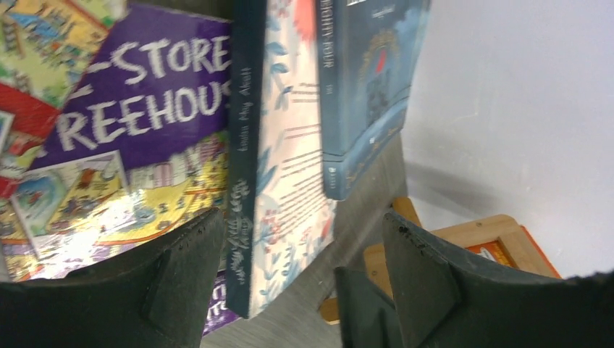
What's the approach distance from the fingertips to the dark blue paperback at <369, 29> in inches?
5.2

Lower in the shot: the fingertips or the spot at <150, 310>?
the spot at <150, 310>

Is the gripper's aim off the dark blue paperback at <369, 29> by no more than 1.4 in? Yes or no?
no

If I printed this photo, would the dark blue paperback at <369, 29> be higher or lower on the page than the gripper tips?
higher

